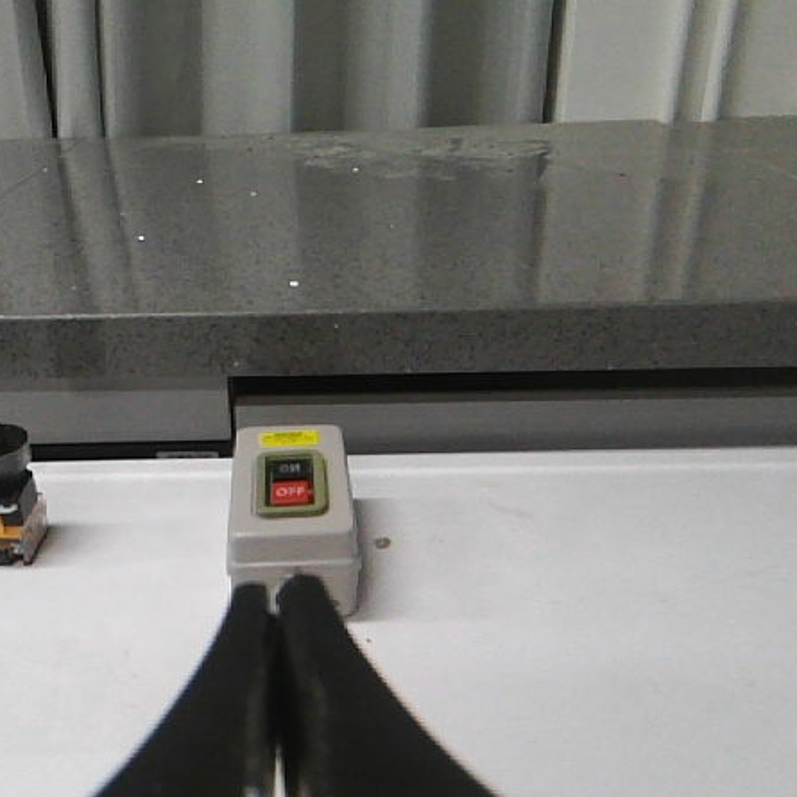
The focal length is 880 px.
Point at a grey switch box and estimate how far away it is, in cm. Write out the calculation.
Pixel: (289, 516)
Endpoints: (230, 520), (355, 520)
Size in pixels = 355 - 230 = 125 px
Physical size ≈ 5.6 cm
Depth = focal length × physical size / size in pixels = 880 × 5.6 / 125 = 39.4 cm
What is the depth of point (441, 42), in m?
1.03
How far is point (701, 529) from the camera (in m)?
0.46
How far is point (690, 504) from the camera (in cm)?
47.7
